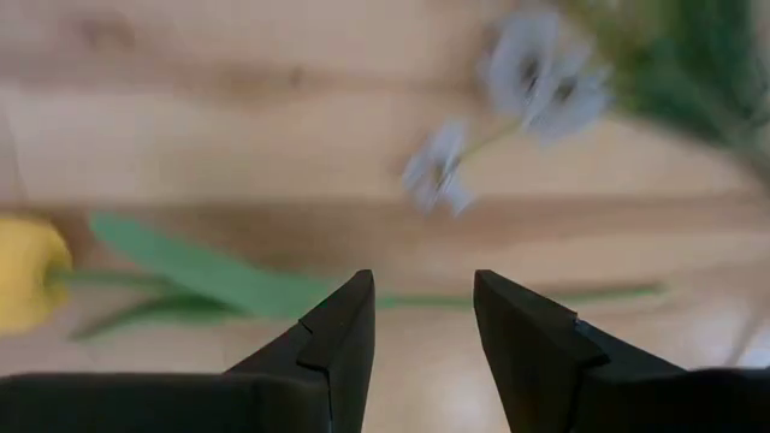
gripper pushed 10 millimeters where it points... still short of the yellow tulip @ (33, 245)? Yes
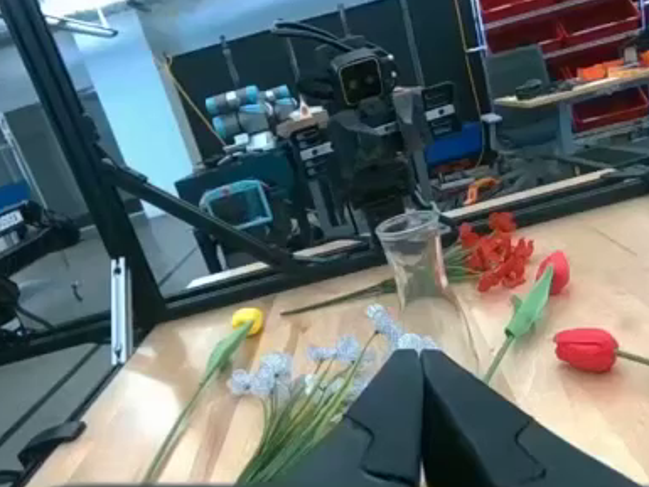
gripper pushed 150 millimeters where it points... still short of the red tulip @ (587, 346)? Yes
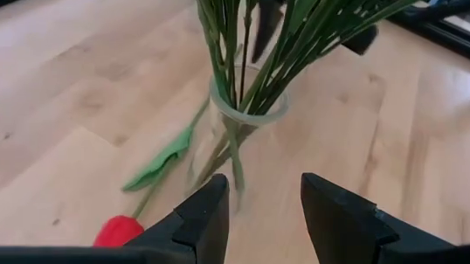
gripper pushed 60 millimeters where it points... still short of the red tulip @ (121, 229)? Yes
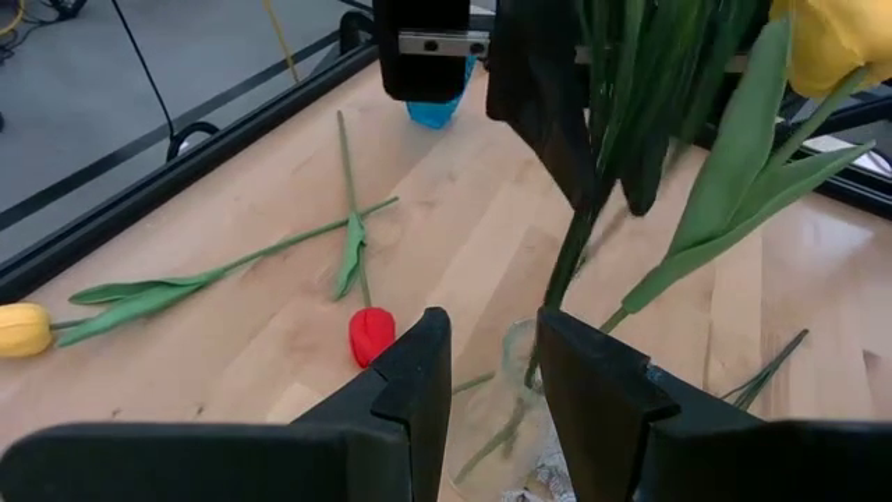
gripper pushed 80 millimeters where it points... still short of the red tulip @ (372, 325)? Yes
